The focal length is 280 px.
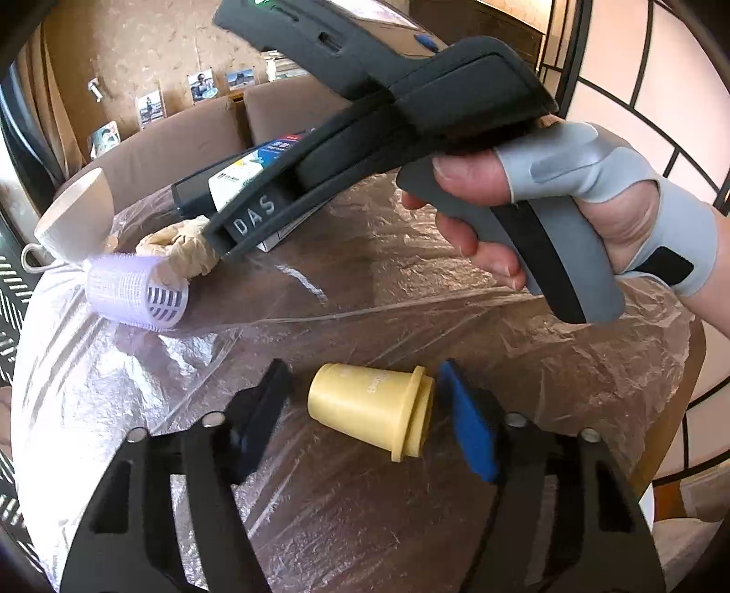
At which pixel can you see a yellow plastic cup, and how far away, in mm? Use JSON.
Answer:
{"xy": [372, 418], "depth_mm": 83}

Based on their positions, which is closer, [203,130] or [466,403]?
[466,403]

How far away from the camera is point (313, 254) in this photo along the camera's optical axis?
0.15 meters

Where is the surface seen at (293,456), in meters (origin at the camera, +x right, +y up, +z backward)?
(-0.026, -0.060, -0.091)

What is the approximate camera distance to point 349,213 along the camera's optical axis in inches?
6.80

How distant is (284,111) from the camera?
0.95 meters

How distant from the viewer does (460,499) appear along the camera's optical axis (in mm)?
80

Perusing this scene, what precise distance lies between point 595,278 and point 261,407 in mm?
125

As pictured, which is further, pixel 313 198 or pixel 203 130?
pixel 203 130

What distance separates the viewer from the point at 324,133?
0.07 m

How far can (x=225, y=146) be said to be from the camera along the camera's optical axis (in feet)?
3.00

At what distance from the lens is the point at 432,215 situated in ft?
0.56

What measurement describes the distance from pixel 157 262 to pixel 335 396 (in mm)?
101

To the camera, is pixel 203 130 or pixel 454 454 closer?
pixel 454 454

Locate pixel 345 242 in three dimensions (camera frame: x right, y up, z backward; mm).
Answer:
(-9, 30, -157)

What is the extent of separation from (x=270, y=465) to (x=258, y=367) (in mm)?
43

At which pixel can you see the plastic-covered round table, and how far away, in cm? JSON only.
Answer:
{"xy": [411, 283], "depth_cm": 13.9}

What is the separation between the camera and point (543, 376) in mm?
107

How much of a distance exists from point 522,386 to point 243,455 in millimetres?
112
